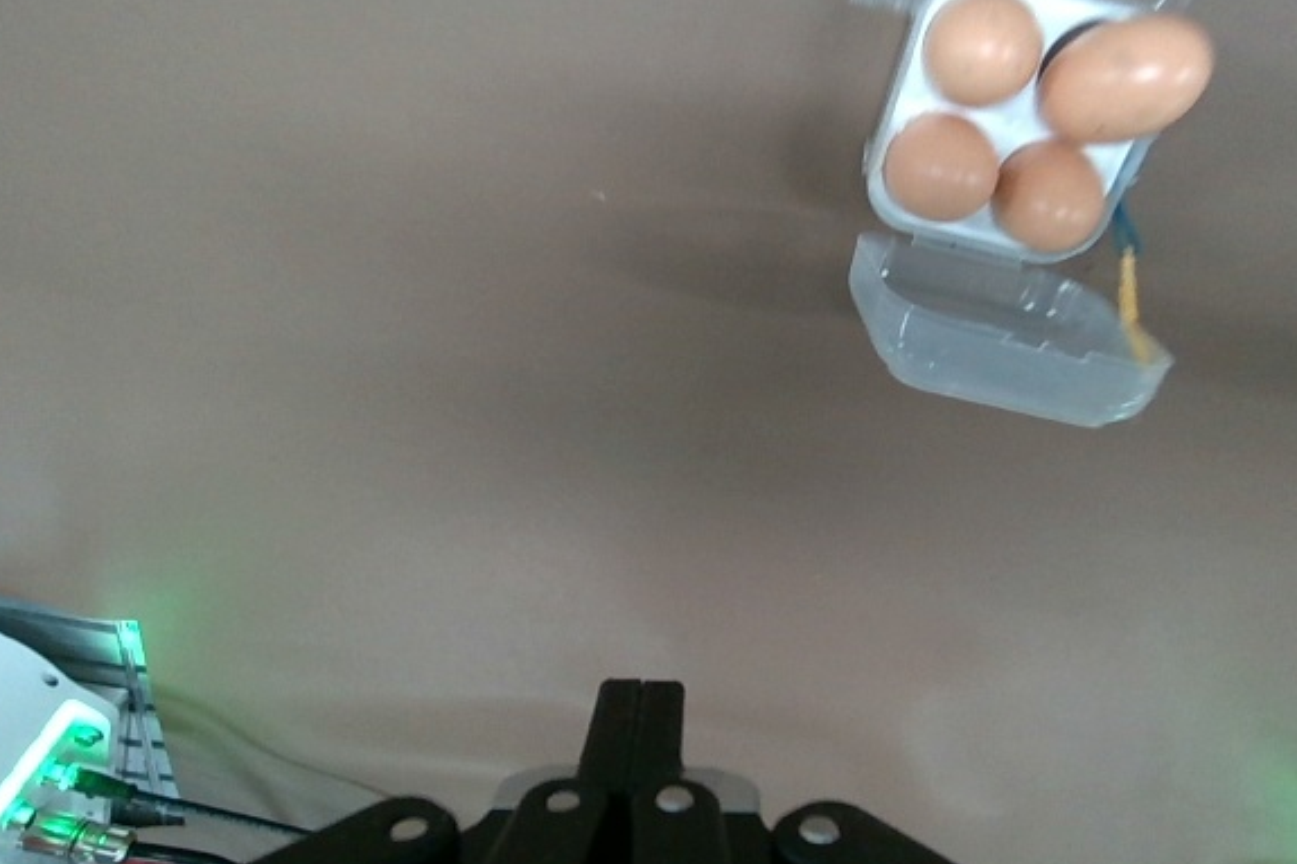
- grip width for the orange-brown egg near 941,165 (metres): 0.042
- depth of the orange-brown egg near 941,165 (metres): 0.333
